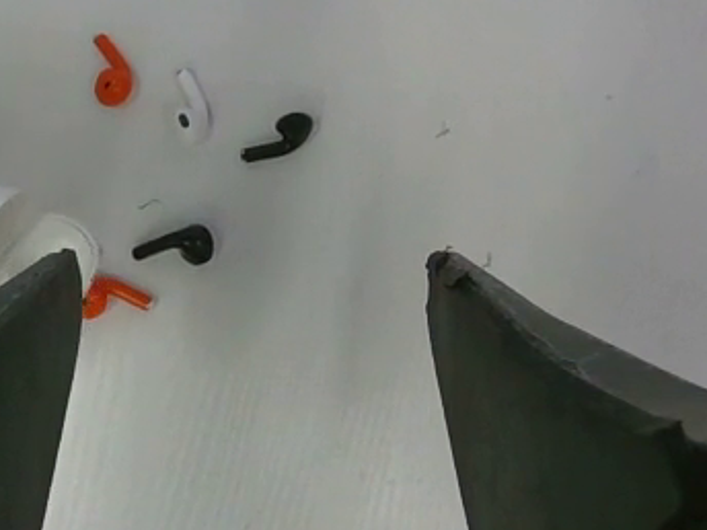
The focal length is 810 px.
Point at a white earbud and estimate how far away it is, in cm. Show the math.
Position in the image: (192, 118)
Opposite edges: (193, 77), (193, 142)
Size in pixels = 142 - 77 = 65 px
Actual size ≈ 2.8 cm
Depth = focal length · actual size / size in pixels = 810 · 2.8 / 65 = 34.9 cm
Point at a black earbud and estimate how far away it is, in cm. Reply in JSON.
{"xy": [296, 124], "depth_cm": 32.6}
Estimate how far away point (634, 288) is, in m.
0.320
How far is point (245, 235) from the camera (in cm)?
32.8
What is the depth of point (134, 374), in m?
0.318
